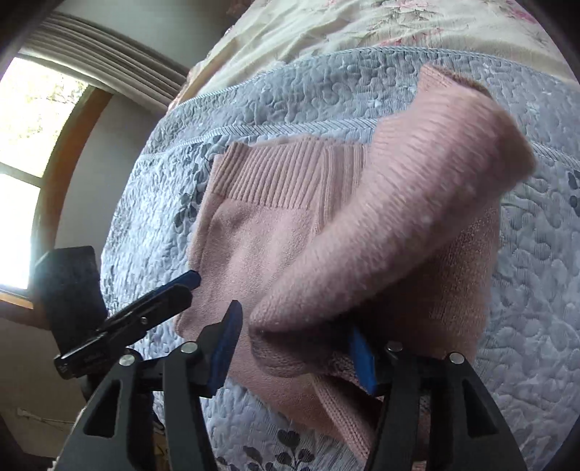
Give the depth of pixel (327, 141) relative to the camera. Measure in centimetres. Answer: Its depth is about 21.2 centimetres.
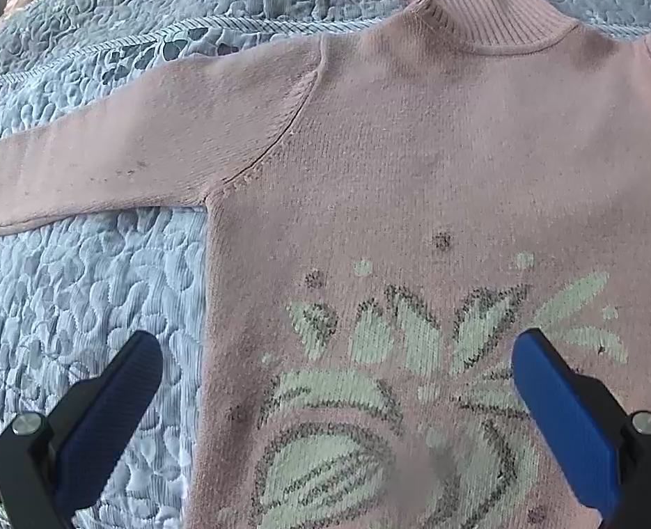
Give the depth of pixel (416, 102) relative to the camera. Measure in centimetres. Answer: Its depth is about 32.4 centimetres.
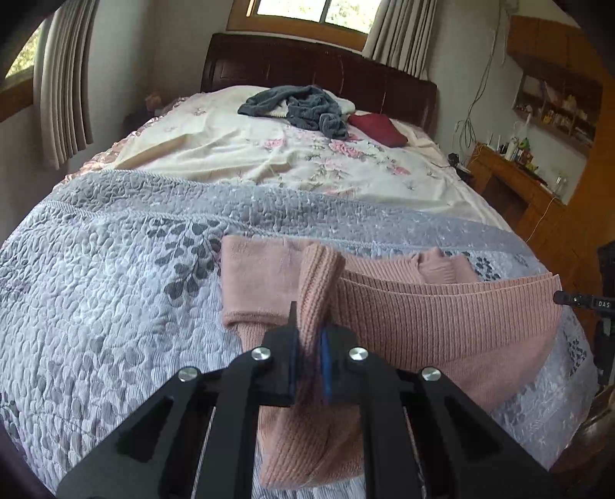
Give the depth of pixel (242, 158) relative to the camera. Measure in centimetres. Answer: Its depth is about 63.2 centimetres.
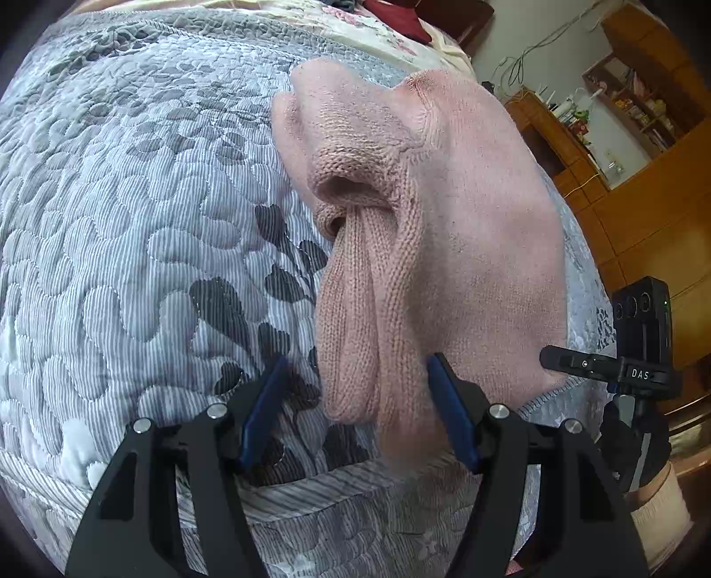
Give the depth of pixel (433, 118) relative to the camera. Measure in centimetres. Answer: Its depth is about 17.0 centimetres.
